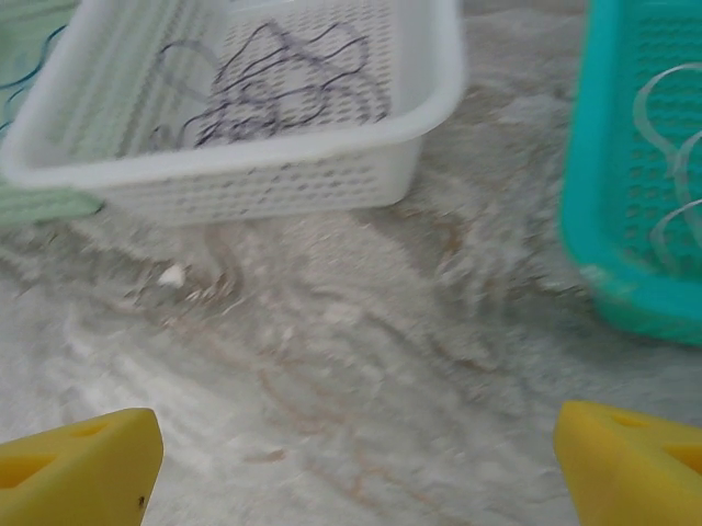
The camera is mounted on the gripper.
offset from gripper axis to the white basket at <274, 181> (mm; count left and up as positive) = [+46, +9]
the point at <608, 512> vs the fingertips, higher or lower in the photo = lower
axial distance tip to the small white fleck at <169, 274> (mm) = 209
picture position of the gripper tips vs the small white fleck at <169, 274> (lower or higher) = lower
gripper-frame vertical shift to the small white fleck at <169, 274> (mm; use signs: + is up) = -68
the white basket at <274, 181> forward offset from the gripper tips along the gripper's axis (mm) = 178
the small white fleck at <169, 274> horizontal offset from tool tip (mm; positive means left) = +134
